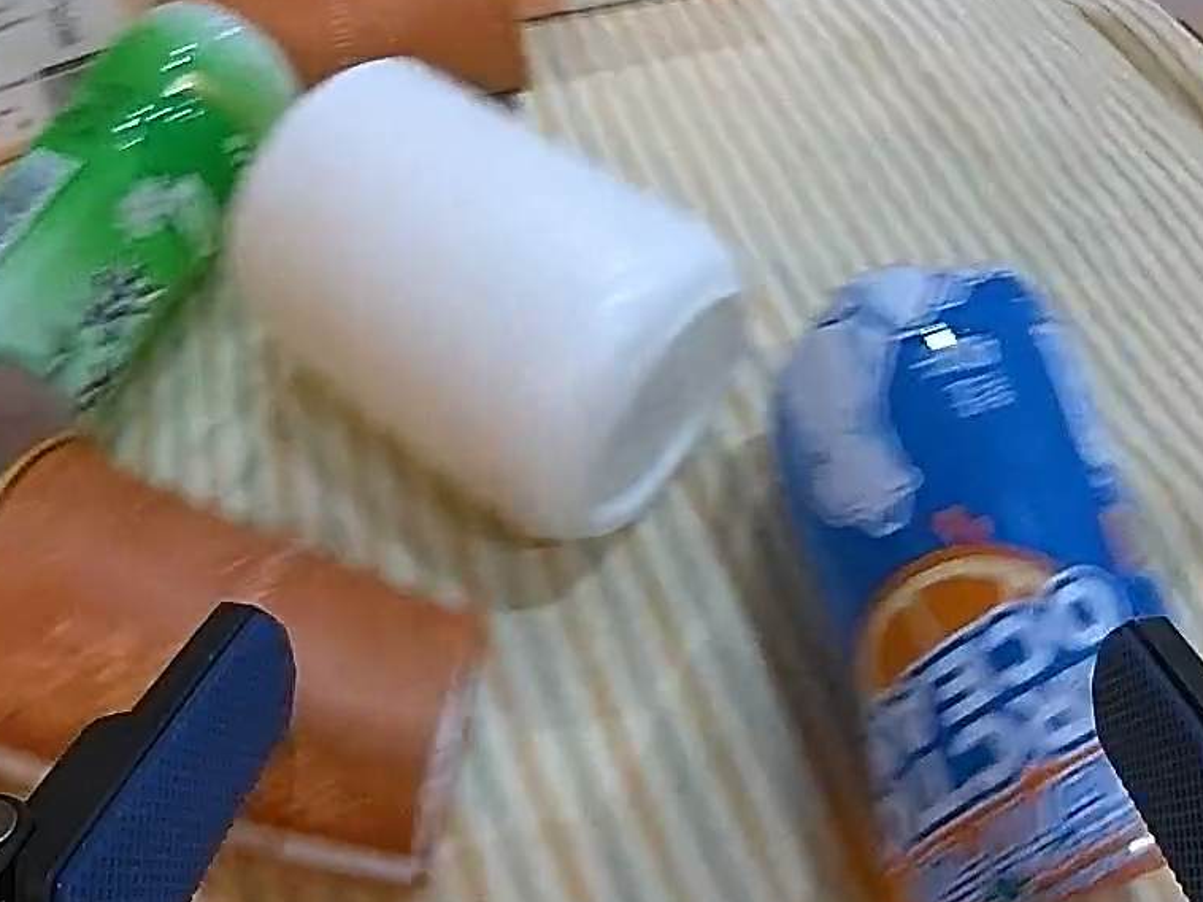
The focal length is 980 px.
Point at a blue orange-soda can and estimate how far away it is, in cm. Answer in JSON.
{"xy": [978, 594], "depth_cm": 14.9}
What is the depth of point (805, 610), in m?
0.207
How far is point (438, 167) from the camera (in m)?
0.187
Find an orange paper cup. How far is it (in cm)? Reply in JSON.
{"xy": [115, 593], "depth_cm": 12.8}
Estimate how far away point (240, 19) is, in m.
0.255
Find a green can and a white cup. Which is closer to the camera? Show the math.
Green can: pixel (105, 212), depth ≈ 19.8 cm
White cup: pixel (484, 289), depth ≈ 17.0 cm
Comparison: 17.0 < 19.8
Answer: white cup
